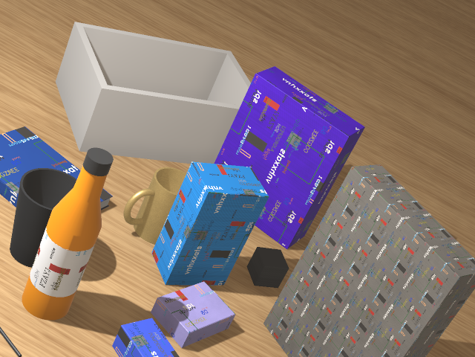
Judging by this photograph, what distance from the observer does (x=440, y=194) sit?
1.738m

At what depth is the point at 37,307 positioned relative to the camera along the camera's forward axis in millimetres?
1049

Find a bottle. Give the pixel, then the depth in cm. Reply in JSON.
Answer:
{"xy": [67, 242], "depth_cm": 99.3}

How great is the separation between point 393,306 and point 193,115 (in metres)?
0.520

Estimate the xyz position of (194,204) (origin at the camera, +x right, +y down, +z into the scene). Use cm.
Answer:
(-5.6, 3.4, 113.9)

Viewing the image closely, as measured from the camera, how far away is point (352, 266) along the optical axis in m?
1.076

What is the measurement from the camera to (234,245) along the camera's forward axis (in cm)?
119.5

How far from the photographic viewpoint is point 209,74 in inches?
63.01

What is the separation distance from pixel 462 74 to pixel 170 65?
42.95 inches

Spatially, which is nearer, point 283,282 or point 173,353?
point 173,353

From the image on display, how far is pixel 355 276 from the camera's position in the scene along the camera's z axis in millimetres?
1072

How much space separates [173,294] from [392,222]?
0.308 metres

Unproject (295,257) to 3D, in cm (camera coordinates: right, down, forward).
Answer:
(9.0, 12.4, 136.8)

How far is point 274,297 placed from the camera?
1266mm

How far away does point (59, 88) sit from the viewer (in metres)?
1.488

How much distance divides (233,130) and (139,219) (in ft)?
0.730

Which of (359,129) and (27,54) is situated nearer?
(359,129)

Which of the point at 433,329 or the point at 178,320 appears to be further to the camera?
the point at 178,320

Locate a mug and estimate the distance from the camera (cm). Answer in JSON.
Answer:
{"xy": [154, 203], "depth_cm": 122.6}
